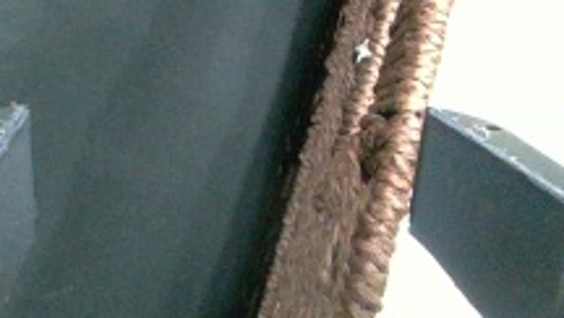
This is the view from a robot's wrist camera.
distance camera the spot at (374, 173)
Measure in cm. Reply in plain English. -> The camera is separated from the spot at (374, 173) by 13.7 centimetres.
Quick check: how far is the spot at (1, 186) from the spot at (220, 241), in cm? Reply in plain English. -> The estimated distance from the spot at (220, 241) to the spot at (1, 186) is 13.2 centimetres.
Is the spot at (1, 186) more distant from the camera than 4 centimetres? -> yes
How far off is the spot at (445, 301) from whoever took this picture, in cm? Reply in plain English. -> Measured from the camera, the spot at (445, 301) is 25.2 centimetres away.
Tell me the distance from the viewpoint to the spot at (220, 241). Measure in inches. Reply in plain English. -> The camera is separated from the spot at (220, 241) by 8.1 inches.
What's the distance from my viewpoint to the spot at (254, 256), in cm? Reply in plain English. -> The range from the camera to the spot at (254, 256) is 21.7 centimetres.
